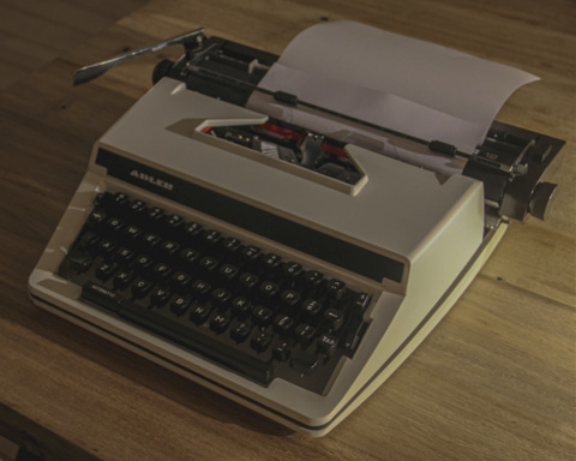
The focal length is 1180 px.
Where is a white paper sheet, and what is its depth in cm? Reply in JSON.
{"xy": [393, 83], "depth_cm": 103.9}
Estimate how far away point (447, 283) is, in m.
0.96
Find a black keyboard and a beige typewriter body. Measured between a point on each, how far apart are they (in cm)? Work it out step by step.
Black keyboard: at (215, 293), depth ≈ 92.3 cm
Beige typewriter body: at (307, 201), depth ≈ 94.5 cm
Gap in the image plane ≈ 10.3 cm
Depth gap = 94.5 - 92.3 = 2.2 cm
Distance = sqrt(gap in the image plane^2 + depth gap^2) = sqrt(10.3^2 + 2.2^2) = 10.5 cm
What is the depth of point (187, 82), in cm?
106.8
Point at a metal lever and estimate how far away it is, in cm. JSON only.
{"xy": [121, 58], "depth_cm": 106.9}
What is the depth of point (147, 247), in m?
0.96
